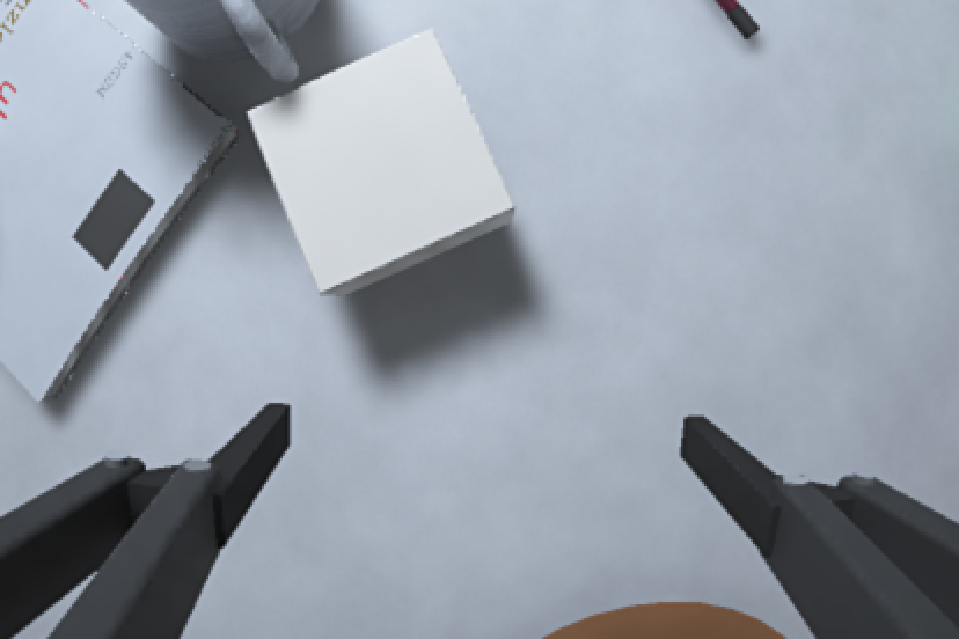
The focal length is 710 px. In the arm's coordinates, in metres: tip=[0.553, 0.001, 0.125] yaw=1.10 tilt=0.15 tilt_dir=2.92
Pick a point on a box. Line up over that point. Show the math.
Box: pixel (381, 165)
Going straight down, the gripper lands at: (484, 372)
Offset right in the picture ≈ -0.040 m
Offset up in the picture ≈ 0.076 m
Picture right, in the arm's axes = (cos(yaw), sin(yaw)) = (cos(1.10), sin(1.10)) = (0.454, 0.891)
Picture up, in the arm's axes = (-sin(yaw), cos(yaw)) = (-0.891, 0.454)
Move = offset right * picture right + offset up * picture up = -0.040 * (0.454, 0.891) + 0.076 * (-0.891, 0.454) = (-0.086, -0.001) m
Target = tip + move = (0.553, 0.001) + (-0.086, -0.001) = (0.467, 0.000) m
Distance to move = sqrt((-0.086)^2 + (-0.001)^2) = 0.086 m
Already lined up (within 0.02 m)? 0.086 >= 0.02, so no
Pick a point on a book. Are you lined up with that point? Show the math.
Book: pixel (52, 158)
Going straight down, the gripper lands at: (484, 372)
Offset right in the picture ≈ -0.201 m
Offset up in the picture ≈ 0.084 m
Picture right, in the arm's axes = (cos(yaw), sin(yaw)) = (cos(1.10), sin(1.10)) = (0.454, 0.891)
Picture up, in the arm's axes = (-sin(yaw), cos(yaw)) = (-0.891, 0.454)
Move = offset right * picture right + offset up * picture up = -0.201 * (0.454, 0.891) + 0.084 * (-0.891, 0.454) = (-0.166, -0.141) m
Target = tip + move = (0.553, 0.001) + (-0.166, -0.141) = (0.387, -0.140) m
Distance to move = sqrt((-0.166)^2 + (-0.141)^2) = 0.218 m
Lined up (within 0.02 m)? 0.218 >= 0.02, so no
